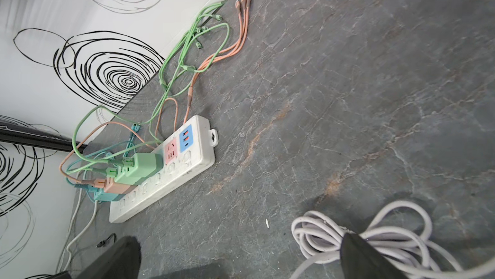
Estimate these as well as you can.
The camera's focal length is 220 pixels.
What is the projected distance from the fingertips to the longer white power strip at column 187, row 150 along the approach direction?

22.0 cm

Determine the left-right offset of the longer white power strip at column 187, row 150 from the fingertips.

Left: 8.5 cm

